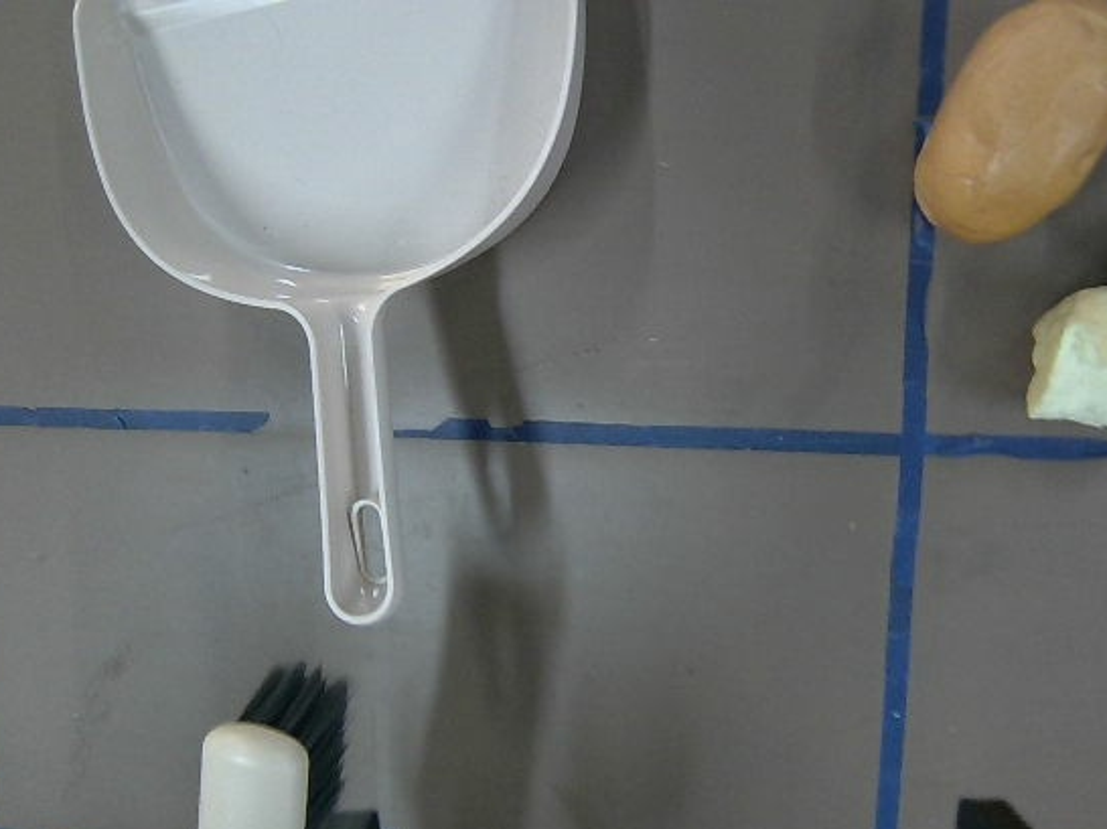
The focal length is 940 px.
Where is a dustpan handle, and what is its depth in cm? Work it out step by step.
Position in the image: (351, 410)
Opposite edges: (339, 302), (359, 622)
Size in the image = sqrt((359 - 339)^2 + (622 - 302)^2) = 321 px
Real size: about 12.9 cm
Depth = focal length * real size / size in the image = 940 * 12.9 / 321 = 37.8 cm
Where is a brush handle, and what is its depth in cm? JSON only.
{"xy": [252, 765], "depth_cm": 34.3}
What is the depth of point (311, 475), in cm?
46.2
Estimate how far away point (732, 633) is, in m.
0.435
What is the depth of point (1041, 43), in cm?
32.4
